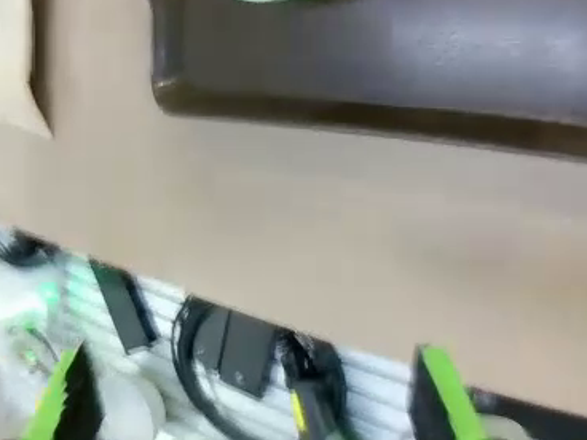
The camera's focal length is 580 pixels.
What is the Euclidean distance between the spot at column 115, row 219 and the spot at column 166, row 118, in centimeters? About 12 cm, straight-line.
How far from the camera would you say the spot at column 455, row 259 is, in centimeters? The camera is 37 cm from the spot at column 455, row 259.
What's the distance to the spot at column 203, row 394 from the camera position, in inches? Looks like 28 in.
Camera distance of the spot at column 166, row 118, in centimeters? About 47 cm from the camera.
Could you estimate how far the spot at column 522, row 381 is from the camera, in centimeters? I'd say 36 cm.
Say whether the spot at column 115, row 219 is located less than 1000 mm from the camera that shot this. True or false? true
